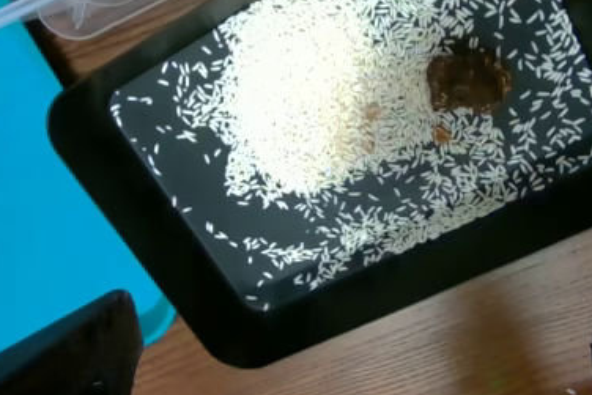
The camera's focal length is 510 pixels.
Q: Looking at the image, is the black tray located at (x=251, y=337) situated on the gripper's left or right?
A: Left.
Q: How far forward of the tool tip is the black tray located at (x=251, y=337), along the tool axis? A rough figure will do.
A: 16 centimeters.
